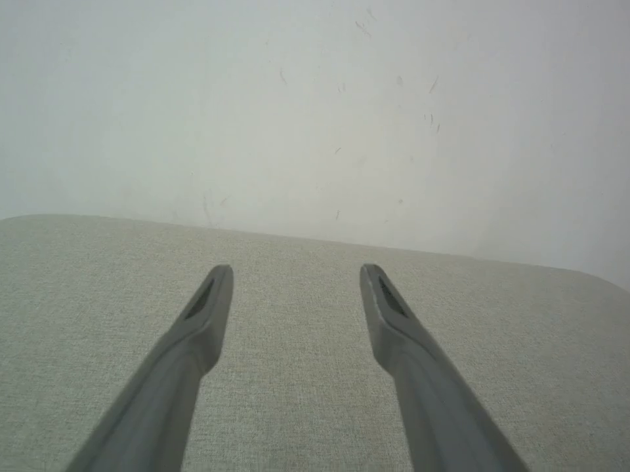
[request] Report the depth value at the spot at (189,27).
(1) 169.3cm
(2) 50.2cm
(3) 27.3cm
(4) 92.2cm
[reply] (2) 50.2cm
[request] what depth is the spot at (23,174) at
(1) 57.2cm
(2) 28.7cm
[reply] (1) 57.2cm
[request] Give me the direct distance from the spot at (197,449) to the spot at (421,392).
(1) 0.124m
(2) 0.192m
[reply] (2) 0.192m
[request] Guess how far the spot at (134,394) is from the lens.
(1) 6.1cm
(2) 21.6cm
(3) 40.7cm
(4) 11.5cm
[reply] (1) 6.1cm
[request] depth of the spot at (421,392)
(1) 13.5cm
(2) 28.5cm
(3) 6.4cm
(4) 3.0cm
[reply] (3) 6.4cm
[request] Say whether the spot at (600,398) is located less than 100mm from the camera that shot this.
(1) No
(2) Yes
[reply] (1) No
